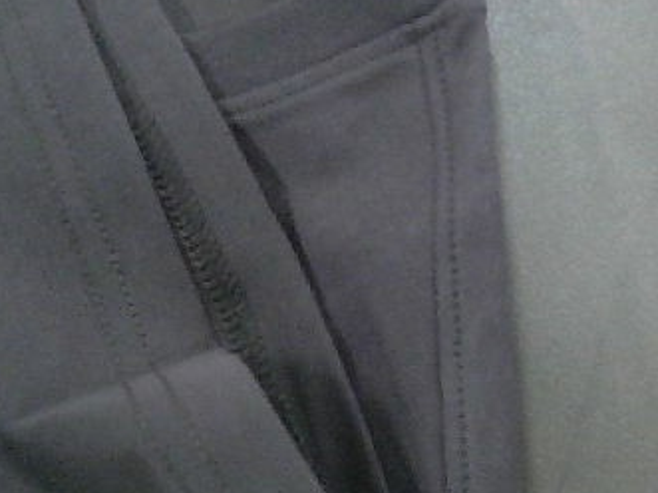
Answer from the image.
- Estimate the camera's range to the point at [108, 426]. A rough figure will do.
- The image puts the point at [108, 426] at a depth of 0.19 m.
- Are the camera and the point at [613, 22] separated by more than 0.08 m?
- yes
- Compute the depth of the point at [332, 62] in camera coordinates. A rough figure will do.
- The point at [332, 62] has a depth from the camera of 0.20 m.
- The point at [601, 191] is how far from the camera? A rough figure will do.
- From where the picture was taken, the point at [601, 191] is about 0.18 m away.
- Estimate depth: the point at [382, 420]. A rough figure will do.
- The distance from the camera to the point at [382, 420] comes out to 0.18 m.
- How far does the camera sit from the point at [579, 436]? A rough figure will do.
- The range from the camera to the point at [579, 436] is 0.18 m.
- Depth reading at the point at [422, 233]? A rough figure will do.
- Seen from the camera, the point at [422, 233] lies at a depth of 0.19 m.
